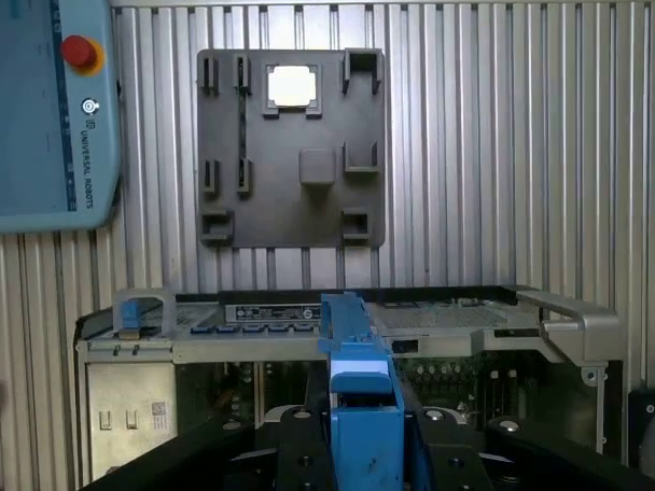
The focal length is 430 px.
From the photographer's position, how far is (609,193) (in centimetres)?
49.0

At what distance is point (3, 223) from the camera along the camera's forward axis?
0.436 m

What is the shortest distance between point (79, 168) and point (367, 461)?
0.435 m

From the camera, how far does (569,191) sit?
0.487 meters

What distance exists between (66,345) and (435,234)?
1.458 ft

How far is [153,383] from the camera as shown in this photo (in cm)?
31.4

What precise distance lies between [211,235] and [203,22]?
23.9 cm

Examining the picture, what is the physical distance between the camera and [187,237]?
47.3 centimetres

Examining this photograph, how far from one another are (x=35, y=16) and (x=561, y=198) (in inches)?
23.45

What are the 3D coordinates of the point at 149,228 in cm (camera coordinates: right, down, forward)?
(-19.8, -1.8, 46.9)

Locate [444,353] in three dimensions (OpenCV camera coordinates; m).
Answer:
(0.087, 0.081, 0.315)

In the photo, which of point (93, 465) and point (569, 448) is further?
point (93, 465)

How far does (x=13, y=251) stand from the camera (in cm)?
47.4

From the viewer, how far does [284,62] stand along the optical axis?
0.464 m

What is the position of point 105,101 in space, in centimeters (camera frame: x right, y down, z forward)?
(-22.5, -14.5, 42.7)

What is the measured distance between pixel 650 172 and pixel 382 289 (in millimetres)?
342

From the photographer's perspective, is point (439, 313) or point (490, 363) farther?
point (490, 363)

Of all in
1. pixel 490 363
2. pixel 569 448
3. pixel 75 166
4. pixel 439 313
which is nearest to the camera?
pixel 569 448

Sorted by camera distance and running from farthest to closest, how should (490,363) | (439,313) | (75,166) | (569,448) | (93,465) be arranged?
(490,363), (75,166), (439,313), (93,465), (569,448)

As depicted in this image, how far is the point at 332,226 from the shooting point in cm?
47.8

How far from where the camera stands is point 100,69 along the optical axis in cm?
42.5

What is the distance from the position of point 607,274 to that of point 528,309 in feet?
0.524

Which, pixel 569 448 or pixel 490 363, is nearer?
pixel 569 448
